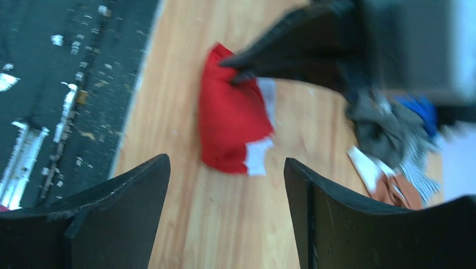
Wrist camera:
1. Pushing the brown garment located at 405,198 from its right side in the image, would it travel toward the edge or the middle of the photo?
the middle
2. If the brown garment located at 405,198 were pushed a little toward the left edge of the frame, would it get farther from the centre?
no
